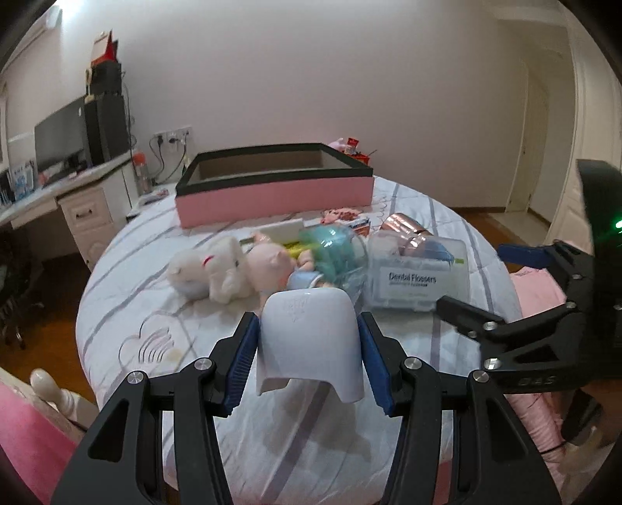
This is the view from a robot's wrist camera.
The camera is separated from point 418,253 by 6 inches.
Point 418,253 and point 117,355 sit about 9 inches from each other.
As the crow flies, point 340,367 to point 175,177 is 60 inches.
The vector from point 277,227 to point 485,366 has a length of 8 inches.
